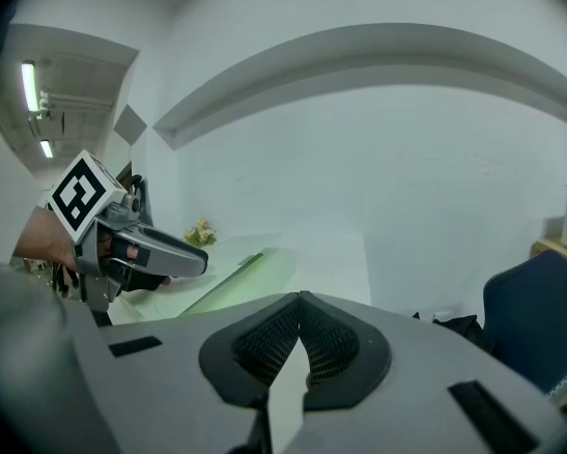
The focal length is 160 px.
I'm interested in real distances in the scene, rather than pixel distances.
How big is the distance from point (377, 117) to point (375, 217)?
0.35 metres

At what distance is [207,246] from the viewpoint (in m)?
0.70

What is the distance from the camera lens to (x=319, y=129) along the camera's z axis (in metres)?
0.50

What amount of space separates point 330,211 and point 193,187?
79.0 cm

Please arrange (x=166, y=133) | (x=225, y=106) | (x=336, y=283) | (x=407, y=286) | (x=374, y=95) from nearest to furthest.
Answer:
1. (x=336, y=283)
2. (x=374, y=95)
3. (x=407, y=286)
4. (x=225, y=106)
5. (x=166, y=133)

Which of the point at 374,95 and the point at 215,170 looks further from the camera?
the point at 215,170

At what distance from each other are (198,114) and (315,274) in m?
1.00

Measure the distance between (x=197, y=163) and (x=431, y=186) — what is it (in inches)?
43.03

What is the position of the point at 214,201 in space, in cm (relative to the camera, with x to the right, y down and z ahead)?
(-37.1, -13.1, 80.4)

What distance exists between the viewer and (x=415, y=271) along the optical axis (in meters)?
0.47

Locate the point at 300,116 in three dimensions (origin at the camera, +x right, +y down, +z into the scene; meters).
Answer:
(0.056, -0.418, 0.513)

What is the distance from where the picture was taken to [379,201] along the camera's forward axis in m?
0.47

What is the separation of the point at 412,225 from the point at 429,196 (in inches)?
4.63

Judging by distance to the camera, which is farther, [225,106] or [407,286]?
[225,106]

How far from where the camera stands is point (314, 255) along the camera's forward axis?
0.48m

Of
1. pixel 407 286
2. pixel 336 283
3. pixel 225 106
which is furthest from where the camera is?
pixel 225 106

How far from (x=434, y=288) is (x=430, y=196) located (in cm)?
37.0

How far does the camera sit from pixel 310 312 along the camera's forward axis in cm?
9.1

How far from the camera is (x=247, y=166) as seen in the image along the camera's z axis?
2.177 ft

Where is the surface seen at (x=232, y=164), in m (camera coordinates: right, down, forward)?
(-0.243, -0.291, 0.695)

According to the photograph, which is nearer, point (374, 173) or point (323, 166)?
point (374, 173)

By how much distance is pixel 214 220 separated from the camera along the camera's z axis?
83.4 cm

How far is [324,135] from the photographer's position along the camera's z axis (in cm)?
49.5
